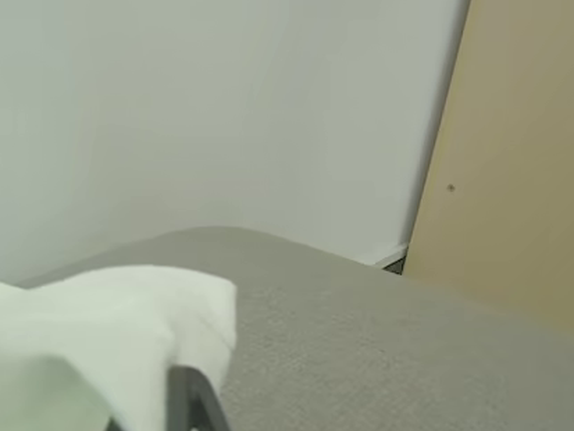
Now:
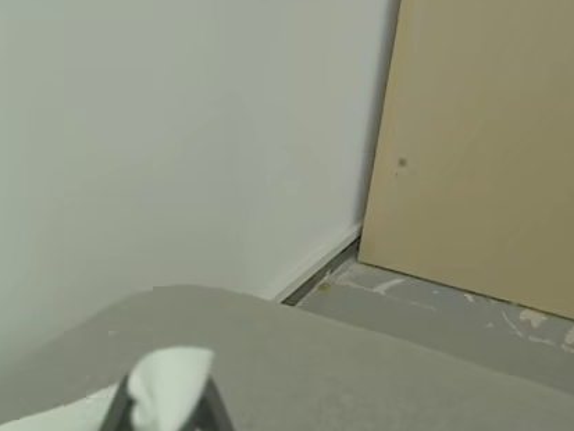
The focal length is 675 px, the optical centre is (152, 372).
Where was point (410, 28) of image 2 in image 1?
[467, 62]
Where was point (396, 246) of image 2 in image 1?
[440, 263]
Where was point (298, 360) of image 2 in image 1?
[319, 279]
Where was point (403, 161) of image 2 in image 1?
[452, 187]
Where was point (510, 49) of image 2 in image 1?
[560, 86]
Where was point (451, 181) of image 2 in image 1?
[495, 208]
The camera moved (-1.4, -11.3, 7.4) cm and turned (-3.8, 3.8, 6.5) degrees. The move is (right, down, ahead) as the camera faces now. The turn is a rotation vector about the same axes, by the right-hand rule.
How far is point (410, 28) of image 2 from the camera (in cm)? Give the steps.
Match in image 1: (467, 62)
Lens distortion: too large to triangulate
Estimated depth ≈ 108.3 cm
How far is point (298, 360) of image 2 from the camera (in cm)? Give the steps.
Match in image 1: (319, 279)
Lens distortion: small
With the camera's turn undone = (319, 279) rotated by (3.8, -3.8, -6.5) degrees = (260, 219)
Parallax in y = 219 − 360 = -141 px
Pixels from centre = 219 − 372 = -153 px
Depth = (focal length × move down − pixels from centre × move ahead) / parallax = (675 × (-11.3) − (-153) × 7.4) / (-141) = (-7627.5 − (-1132.2)) / (-141) = -6495.3 / (-141) = 46.1 cm
